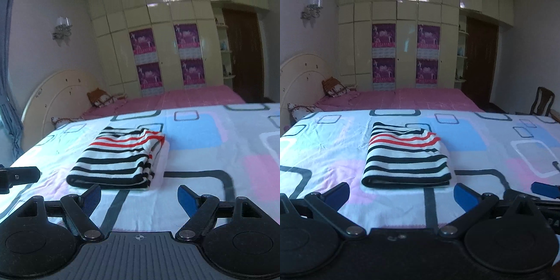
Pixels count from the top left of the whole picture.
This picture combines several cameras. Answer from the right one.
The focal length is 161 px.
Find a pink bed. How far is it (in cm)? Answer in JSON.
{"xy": [402, 99], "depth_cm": 169.6}
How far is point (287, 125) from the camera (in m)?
1.085
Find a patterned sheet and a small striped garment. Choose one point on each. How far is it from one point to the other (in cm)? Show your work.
Patterned sheet: pixel (309, 146), depth ≈ 49.4 cm
Small striped garment: pixel (406, 157), depth ≈ 40.6 cm
Gap across the image ≈ 33.7 cm
Depth gap = 49.4 - 40.6 = 8.8 cm
Straight-line distance = √(gap across the image² + depth gap²) = √(33.7² + 8.8²) = 34.8 cm
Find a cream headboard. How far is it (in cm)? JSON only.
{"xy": [294, 86], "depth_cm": 112.6}
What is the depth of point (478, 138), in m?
0.576
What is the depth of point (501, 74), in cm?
287.2
